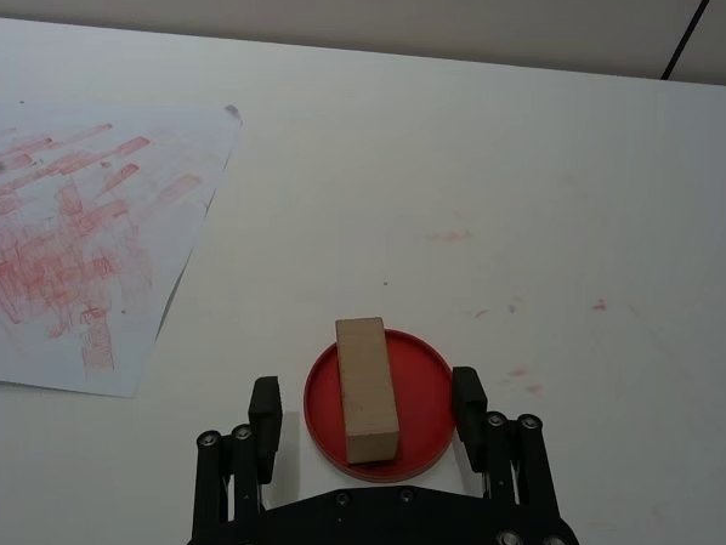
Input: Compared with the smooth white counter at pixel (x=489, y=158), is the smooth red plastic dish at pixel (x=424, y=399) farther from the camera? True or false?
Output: False
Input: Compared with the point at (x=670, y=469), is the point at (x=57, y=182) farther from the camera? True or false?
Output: True
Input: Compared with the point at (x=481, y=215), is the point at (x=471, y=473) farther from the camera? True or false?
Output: False
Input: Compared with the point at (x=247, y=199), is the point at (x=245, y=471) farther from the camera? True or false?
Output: False
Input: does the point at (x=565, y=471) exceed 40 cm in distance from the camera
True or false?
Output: False
